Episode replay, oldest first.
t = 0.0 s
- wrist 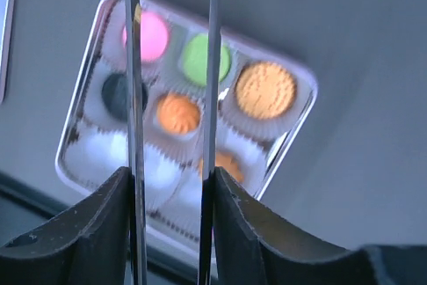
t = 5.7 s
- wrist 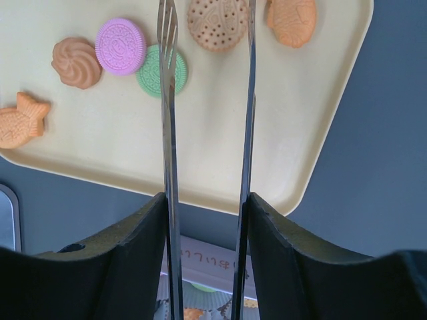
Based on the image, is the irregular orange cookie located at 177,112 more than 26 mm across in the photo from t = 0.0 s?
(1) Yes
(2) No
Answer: 1
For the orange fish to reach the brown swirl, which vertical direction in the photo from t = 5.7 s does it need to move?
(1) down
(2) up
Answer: 2
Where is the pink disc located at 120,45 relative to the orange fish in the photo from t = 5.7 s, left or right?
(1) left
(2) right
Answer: 2
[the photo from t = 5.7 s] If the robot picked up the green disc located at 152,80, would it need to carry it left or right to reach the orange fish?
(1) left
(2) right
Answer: 1
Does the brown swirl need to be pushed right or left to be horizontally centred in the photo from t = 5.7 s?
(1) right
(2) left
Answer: 1
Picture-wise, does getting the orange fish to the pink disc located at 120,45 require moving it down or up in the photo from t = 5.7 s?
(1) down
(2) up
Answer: 2
